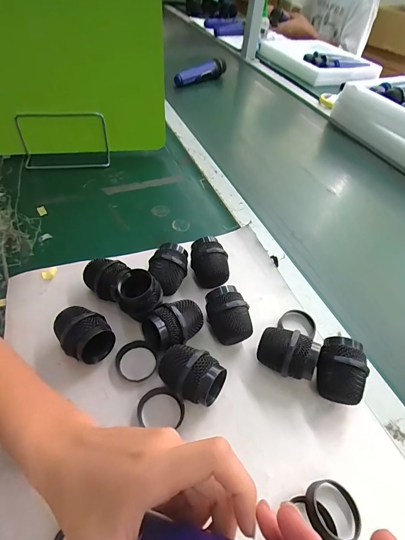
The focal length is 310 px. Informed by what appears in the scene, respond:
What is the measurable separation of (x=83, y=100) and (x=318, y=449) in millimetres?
518

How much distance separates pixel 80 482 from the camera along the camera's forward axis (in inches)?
7.08

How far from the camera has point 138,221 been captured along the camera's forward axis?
1.567 feet

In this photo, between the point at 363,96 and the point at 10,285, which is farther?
the point at 363,96

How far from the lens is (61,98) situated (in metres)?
0.432

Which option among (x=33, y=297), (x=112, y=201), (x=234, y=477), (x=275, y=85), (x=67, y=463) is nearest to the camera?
(x=234, y=477)

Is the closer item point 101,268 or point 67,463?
point 67,463

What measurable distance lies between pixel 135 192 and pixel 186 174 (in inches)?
4.29

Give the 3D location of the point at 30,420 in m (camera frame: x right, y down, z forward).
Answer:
(-0.124, 0.108, 0.219)

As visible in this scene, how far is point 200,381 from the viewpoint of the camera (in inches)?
10.83

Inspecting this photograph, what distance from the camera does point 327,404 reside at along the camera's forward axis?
0.314 m

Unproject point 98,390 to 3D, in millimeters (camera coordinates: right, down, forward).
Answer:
(-103, 120, 305)

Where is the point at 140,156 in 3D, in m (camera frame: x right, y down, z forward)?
(-0.124, -0.226, 0.609)

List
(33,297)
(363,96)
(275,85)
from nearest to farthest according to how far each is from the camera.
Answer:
(33,297), (363,96), (275,85)

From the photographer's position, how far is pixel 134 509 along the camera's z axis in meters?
0.158

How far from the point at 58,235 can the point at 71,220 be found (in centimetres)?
3.5

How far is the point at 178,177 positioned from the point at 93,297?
0.296 m

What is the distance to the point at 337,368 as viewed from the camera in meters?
0.294

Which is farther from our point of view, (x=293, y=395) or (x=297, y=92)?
(x=297, y=92)

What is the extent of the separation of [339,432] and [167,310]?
0.206 m

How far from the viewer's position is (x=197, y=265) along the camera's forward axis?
15.34 inches

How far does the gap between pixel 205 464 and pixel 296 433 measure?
0.174 m

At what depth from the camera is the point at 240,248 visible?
445 mm
